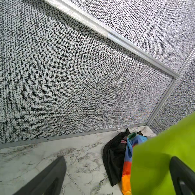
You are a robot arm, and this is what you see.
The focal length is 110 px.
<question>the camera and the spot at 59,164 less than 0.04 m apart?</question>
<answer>No</answer>
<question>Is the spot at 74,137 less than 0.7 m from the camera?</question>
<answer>Yes</answer>
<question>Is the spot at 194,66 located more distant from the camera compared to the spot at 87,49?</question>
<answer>Yes</answer>
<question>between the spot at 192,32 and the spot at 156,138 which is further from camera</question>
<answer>It would be the spot at 192,32.</answer>
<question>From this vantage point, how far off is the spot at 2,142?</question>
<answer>That's 0.468 m.</answer>
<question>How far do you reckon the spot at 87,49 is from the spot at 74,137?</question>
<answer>Approximately 0.385 m.</answer>
